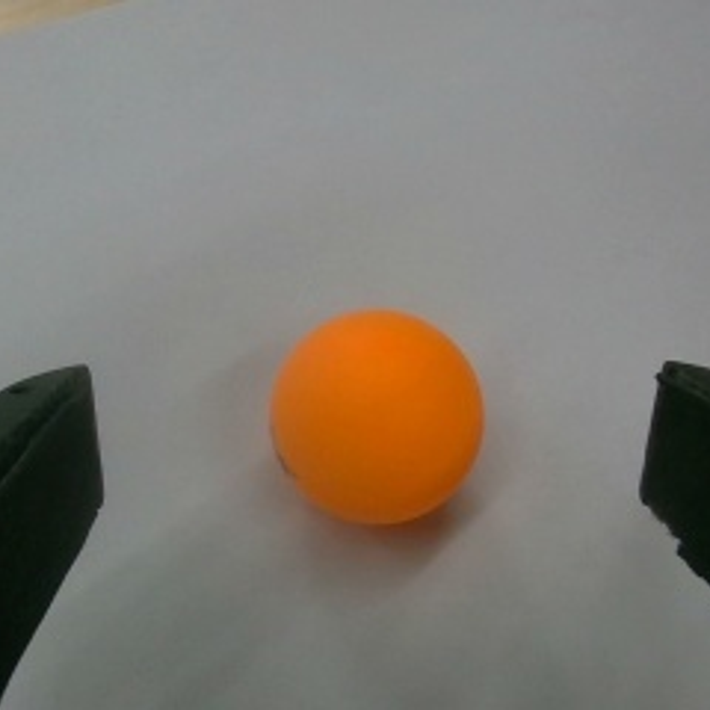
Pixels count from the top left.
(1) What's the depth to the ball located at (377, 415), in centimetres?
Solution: 10.7
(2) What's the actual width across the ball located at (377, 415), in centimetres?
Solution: 3.8
